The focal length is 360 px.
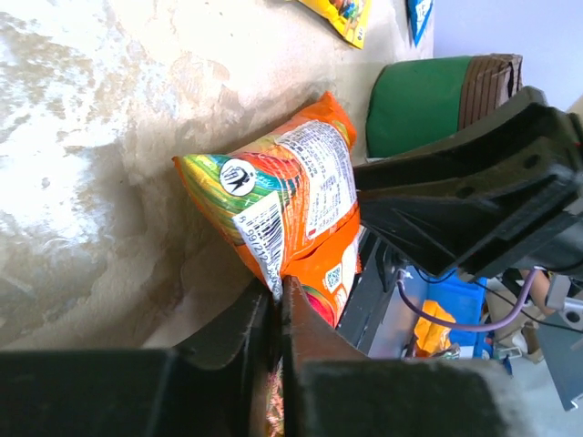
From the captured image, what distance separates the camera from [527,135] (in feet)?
0.619

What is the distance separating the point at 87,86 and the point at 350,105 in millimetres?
212

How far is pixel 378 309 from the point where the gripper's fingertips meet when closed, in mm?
315

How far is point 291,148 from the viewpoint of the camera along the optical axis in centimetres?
14.5

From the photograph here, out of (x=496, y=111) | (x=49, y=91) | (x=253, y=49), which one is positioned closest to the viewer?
(x=49, y=91)

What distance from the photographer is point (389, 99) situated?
0.308 meters

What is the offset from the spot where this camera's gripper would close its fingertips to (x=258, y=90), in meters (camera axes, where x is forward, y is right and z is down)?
(0.026, -0.011, -0.089)

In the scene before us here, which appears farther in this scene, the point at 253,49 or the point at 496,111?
the point at 496,111

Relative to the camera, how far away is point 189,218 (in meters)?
0.146

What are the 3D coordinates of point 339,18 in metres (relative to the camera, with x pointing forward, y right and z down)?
(0.213, 0.025, -0.123)

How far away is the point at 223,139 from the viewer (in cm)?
15.8

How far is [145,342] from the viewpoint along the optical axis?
0.445ft

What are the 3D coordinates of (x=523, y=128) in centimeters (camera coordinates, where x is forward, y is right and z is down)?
(19.2, 12.3, -5.1)

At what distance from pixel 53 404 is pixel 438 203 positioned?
0.196 metres

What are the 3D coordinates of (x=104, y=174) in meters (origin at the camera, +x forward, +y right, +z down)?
(0.111, -0.061, -0.015)

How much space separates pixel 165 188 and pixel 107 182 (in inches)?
0.92

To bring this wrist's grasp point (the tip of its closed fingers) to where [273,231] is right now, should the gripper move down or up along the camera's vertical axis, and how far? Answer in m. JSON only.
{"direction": "up", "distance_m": 0.021}

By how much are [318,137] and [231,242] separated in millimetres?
71

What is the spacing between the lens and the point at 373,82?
318mm

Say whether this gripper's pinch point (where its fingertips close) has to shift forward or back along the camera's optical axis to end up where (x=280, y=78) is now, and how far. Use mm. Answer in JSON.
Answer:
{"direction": "forward", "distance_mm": 41}

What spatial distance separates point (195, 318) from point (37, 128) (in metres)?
0.097

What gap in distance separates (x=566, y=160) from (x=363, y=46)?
0.170 metres

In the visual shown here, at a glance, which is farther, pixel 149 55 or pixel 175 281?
pixel 175 281

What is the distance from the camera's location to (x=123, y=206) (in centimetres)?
11.9

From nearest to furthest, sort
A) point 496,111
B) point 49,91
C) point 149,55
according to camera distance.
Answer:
point 49,91 → point 149,55 → point 496,111

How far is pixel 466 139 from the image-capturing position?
20.7 cm

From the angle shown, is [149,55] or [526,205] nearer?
[149,55]
